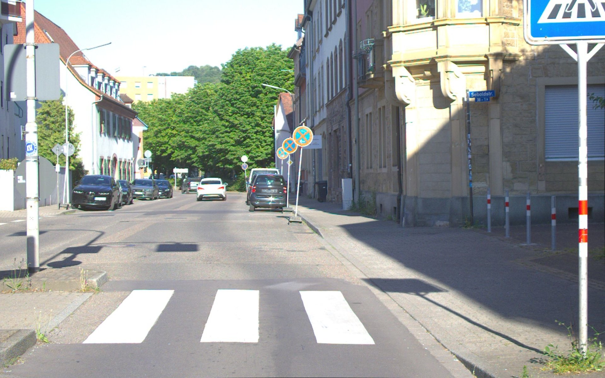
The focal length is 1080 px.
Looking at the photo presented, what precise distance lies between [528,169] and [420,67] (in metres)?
3.63

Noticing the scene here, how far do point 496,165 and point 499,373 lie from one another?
59.6 ft

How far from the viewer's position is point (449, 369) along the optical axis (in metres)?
8.51

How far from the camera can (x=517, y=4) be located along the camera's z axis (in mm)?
25468

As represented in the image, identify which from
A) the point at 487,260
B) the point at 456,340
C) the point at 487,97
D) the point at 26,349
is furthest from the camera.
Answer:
the point at 487,97

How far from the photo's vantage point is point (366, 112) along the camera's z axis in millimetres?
37817

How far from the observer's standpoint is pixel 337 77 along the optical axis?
53.4 meters

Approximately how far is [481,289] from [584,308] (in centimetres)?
209

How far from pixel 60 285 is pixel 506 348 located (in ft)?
20.2

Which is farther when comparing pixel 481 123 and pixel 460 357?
pixel 481 123

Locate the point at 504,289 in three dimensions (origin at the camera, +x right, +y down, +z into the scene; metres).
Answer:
(2.50, 1.28, 13.23)

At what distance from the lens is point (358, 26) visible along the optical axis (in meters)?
41.8

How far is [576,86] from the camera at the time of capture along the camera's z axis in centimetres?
2573

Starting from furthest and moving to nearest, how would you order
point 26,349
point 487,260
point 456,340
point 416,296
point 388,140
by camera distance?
point 388,140 → point 487,260 → point 416,296 → point 456,340 → point 26,349

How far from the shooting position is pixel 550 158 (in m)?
25.7

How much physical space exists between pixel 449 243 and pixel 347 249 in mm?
2173

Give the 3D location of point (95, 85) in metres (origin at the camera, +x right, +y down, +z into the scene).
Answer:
(-13.88, -6.71, 73.02)

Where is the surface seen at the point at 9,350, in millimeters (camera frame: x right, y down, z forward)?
(-2277, 1281, 8438)

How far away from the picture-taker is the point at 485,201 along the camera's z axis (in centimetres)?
2576

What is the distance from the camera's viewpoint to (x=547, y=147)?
2570 centimetres

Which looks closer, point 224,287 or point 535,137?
point 224,287

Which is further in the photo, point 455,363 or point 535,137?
point 535,137

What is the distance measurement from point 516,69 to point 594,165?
115 inches
